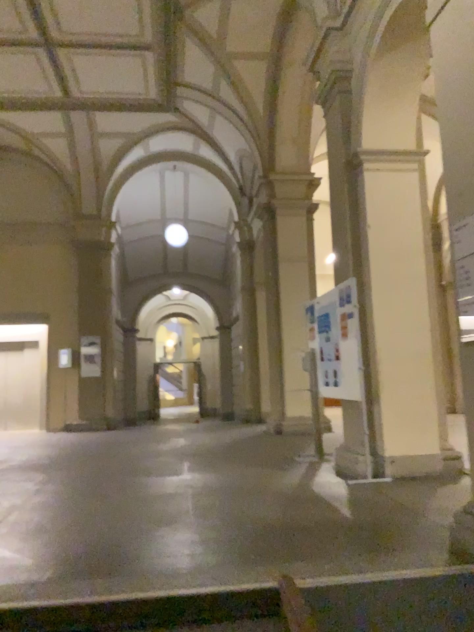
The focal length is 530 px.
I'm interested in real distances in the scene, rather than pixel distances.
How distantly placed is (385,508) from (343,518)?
39 cm

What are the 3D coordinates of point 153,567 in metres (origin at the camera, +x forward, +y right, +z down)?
(2.83, -0.44, 1.39)

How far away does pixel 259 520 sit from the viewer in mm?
3619

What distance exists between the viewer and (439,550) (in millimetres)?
2889

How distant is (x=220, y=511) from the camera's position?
154 inches

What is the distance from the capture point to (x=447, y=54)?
2.96 metres

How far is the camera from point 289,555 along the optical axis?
2.90 m

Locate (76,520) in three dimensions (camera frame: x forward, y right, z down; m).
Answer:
(3.79, -1.15, 1.52)

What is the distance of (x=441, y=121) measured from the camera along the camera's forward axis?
305 centimetres

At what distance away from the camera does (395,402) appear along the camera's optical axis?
493cm

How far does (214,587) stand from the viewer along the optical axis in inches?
100

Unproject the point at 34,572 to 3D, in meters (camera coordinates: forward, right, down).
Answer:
(2.86, -1.09, 1.43)

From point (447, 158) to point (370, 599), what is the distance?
2.39m

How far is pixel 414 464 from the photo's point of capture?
488 cm
